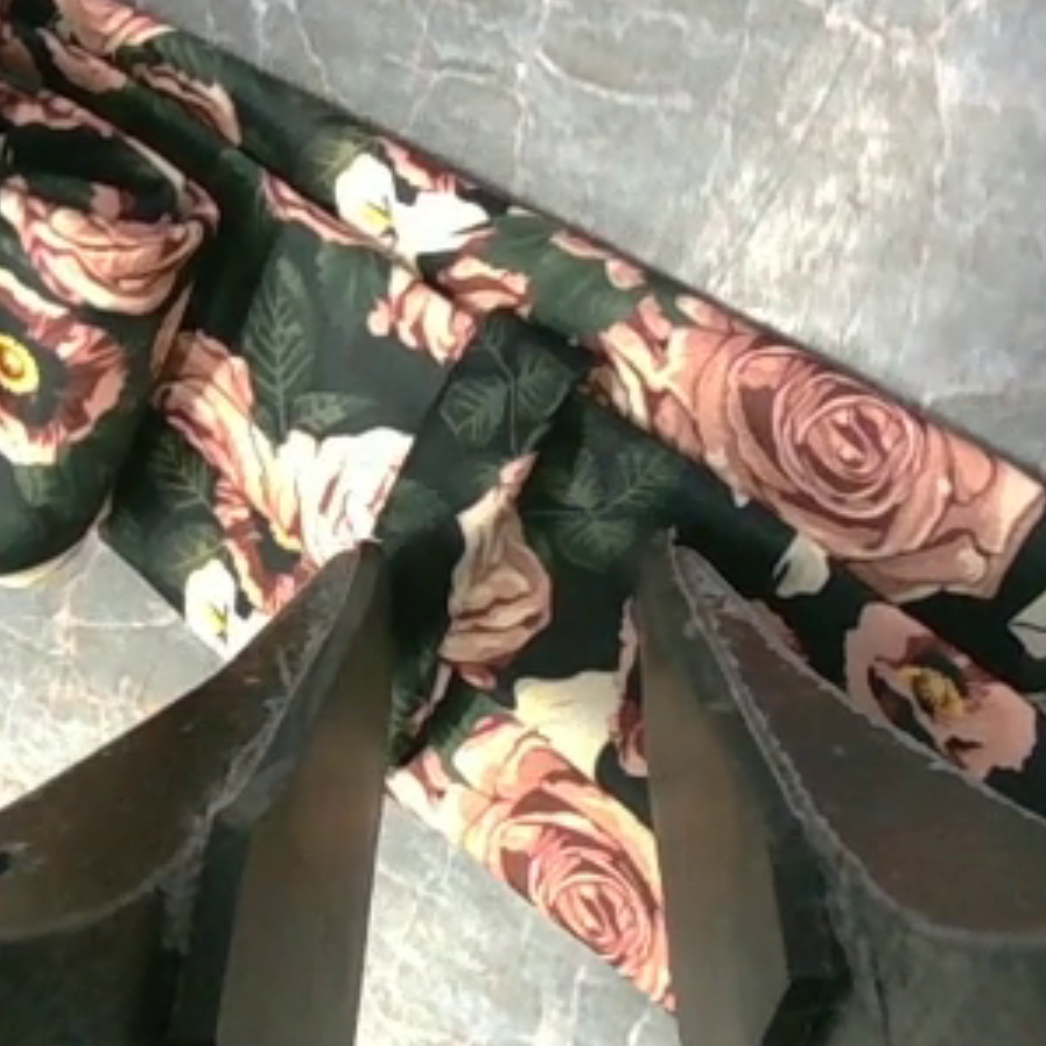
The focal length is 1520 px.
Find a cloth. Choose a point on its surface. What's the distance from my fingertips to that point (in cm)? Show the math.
Where the fingertips would meet: pixel (515, 581), depth ~ 15.0 cm
Cloth: pixel (225, 337), depth ~ 16.9 cm
Forward = object depth - fingertip depth = 16.9 - 15.0 = 1.9 cm
Right of the fingertips ~ -3.2 cm
Down from the fingertips ~ -2.5 cm
Total distance = sqrt(forward**2 + right**2 + down**2) = sqrt(1.9**2 + (-3.2)**2 + (-2.5)**2) = 4.5 cm
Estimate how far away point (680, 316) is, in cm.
14.9
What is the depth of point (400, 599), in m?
0.153
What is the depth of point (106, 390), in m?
0.161
